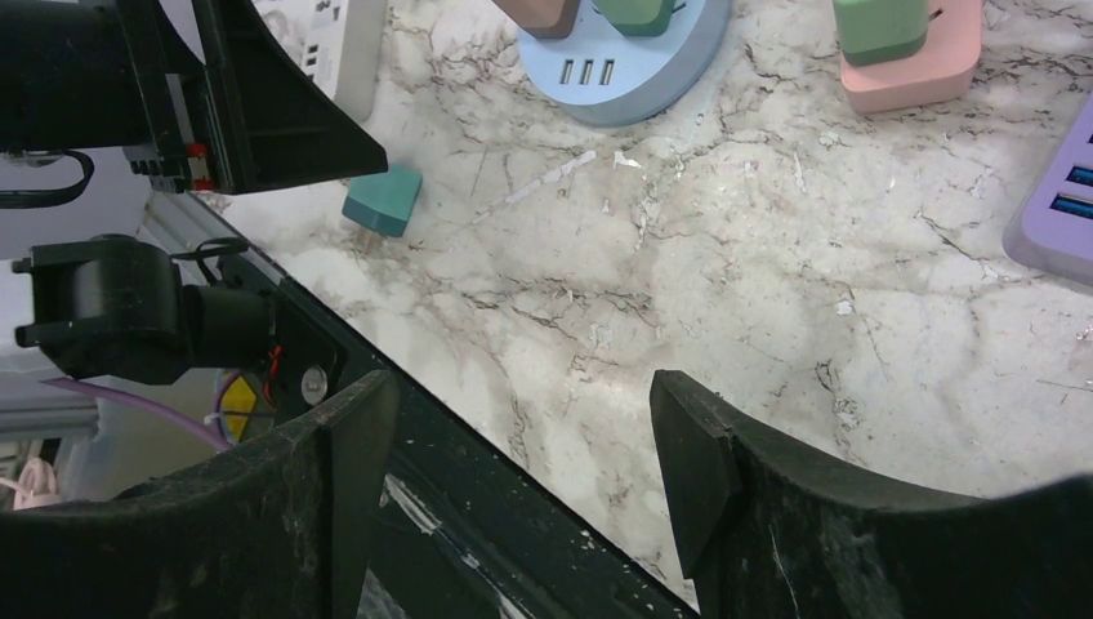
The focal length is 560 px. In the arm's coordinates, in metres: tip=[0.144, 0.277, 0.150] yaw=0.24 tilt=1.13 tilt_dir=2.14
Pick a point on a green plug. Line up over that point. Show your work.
Green plug: at (882, 26)
Where the gripper would land: (698, 389)
Error right in the image ~ 0.089 m
Error up in the image ~ 0.117 m
Image right, in the arm's axes = (cos(yaw), sin(yaw)) = (cos(0.24), sin(0.24)) = (0.971, 0.238)
Image up, in the arm's axes = (-sin(yaw), cos(yaw)) = (-0.238, 0.971)
Move = error right * image right + error up * image up = 0.089 * (0.971, 0.238) + 0.117 * (-0.238, 0.971) = (0.059, 0.135) m
Goal = tip + move = (0.144, 0.277) + (0.059, 0.135) = (0.203, 0.412) m
Length of the move = sqrt(0.059**2 + 0.135**2) = 0.147 m
Already lined up (within 0.02 m)? 0.147 >= 0.02, so no
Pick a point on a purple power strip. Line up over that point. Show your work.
Purple power strip: at (1049, 231)
Where the gripper would land: (698, 389)
Error right in the image ~ 0.128 m
Error up in the image ~ 0.047 m
Image right, in the arm's axes = (cos(yaw), sin(yaw)) = (cos(0.24), sin(0.24)) = (0.971, 0.238)
Image up, in the arm's axes = (-sin(yaw), cos(yaw)) = (-0.238, 0.971)
Move = error right * image right + error up * image up = 0.128 * (0.971, 0.238) + 0.047 * (-0.238, 0.971) = (0.113, 0.076) m
Goal = tip + move = (0.144, 0.277) + (0.113, 0.076) = (0.257, 0.353) m
Length of the move = sqrt(0.113**2 + 0.076**2) = 0.136 m
Already lined up (within 0.02 m)? 0.136 >= 0.02, so no
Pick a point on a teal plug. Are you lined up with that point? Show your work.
Teal plug: at (380, 199)
Where the gripper would land: (698, 389)
Error right in the image ~ -0.192 m
Error up in the image ~ 0.123 m
Image right, in the arm's axes = (cos(yaw), sin(yaw)) = (cos(0.24), sin(0.24)) = (0.971, 0.238)
Image up, in the arm's axes = (-sin(yaw), cos(yaw)) = (-0.238, 0.971)
Move = error right * image right + error up * image up = -0.192 * (0.971, 0.238) + 0.123 * (-0.238, 0.971) = (-0.216, 0.074) m
Goal = tip + move = (0.144, 0.277) + (-0.216, 0.074) = (-0.072, 0.351) m
Length of the move = sqrt((-0.216)**2 + 0.074**2) = 0.228 m
Lined up (within 0.02 m)? 0.228 >= 0.02, so no
